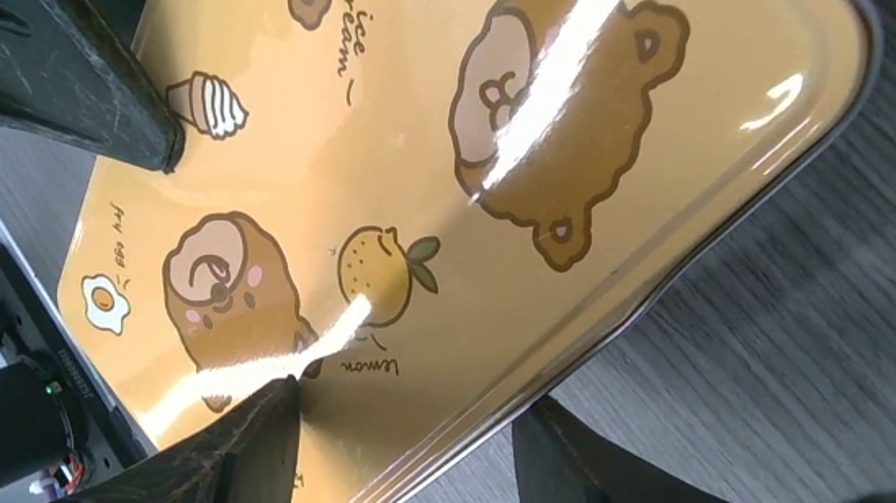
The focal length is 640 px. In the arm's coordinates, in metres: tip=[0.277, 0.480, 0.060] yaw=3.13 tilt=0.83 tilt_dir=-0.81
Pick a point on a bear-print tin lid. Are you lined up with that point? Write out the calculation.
Bear-print tin lid: at (468, 139)
Spot straight below the gripper: (405, 396)
Gap right in the image ≈ 0.023 m
Gap up in the image ≈ 0.059 m
Image right, in the arm's axes = (cos(yaw), sin(yaw)) = (cos(3.13), sin(3.13)) = (-1.000, 0.012)
Image up, in the arm's axes = (-sin(yaw), cos(yaw)) = (-0.012, -1.000)
Move = gap right × image right + gap up × image up = 0.023 × (-1.000, 0.012) + 0.059 × (-0.012, -1.000) = (-0.024, -0.059) m
Goal = tip + move = (0.277, 0.480) + (-0.024, -0.059) = (0.253, 0.421) m
Distance to move = √((-0.024)² + (-0.059)²) = 0.064 m
Lined up (within 0.02 m)? 0.064 ≥ 0.02, so no
